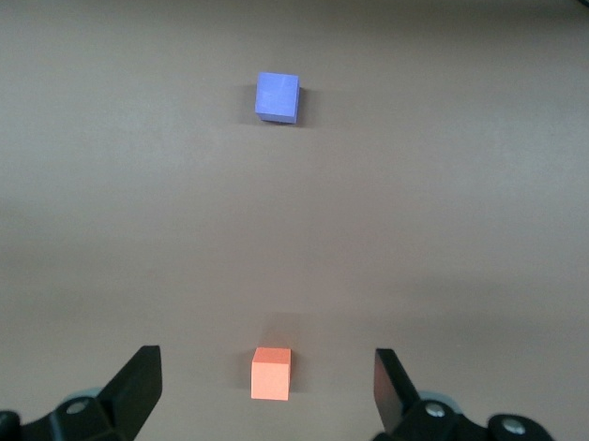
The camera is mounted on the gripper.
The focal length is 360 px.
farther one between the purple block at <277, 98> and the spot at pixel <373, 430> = spot at pixel <373, 430>
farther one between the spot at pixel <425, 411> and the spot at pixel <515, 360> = spot at pixel <515, 360>
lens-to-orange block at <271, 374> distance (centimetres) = 59.0
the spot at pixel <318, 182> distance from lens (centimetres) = 61.1
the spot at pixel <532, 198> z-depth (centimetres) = 60.1
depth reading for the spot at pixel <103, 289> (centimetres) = 64.2
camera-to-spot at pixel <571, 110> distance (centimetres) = 58.6
